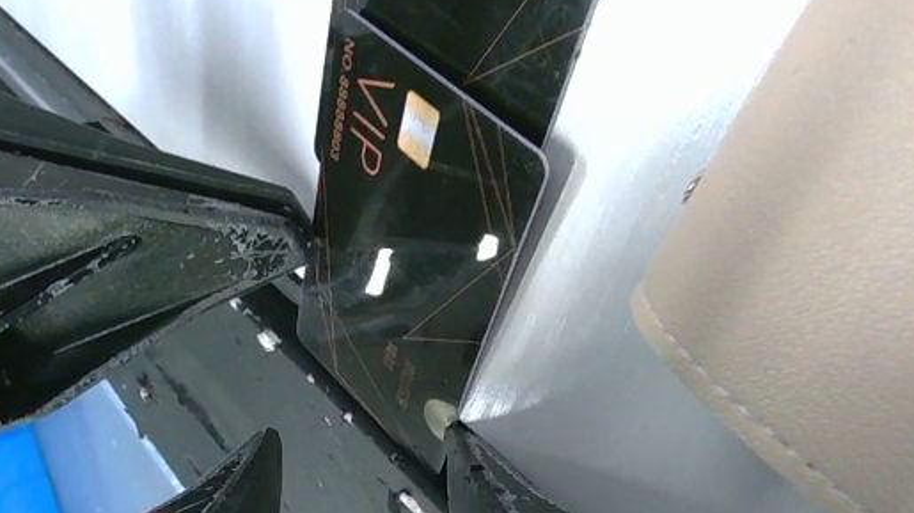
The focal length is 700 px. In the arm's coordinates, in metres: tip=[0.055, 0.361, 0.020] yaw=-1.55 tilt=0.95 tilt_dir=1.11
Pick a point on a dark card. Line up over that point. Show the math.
Dark card: pixel (432, 185)
Spot straight below the gripper: (407, 425)
Gap right in the picture ≈ 0.006 m
Gap up in the picture ≈ 0.056 m
Picture right, in the arm's axes = (cos(yaw), sin(yaw)) = (cos(-1.55), sin(-1.55)) = (0.021, -1.000)
Picture up, in the arm's axes = (-sin(yaw), cos(yaw)) = (1.000, 0.021)
Move = gap right × picture right + gap up × picture up = 0.006 × (0.021, -1.000) + 0.056 × (1.000, 0.021) = (0.056, -0.005) m
New position = tip + move = (0.055, 0.361) + (0.056, -0.005) = (0.111, 0.356) m
Length of the move = √(0.056² + (-0.005)²) = 0.056 m
Lined up already (within 0.02 m)? 0.056 ≥ 0.02, so no
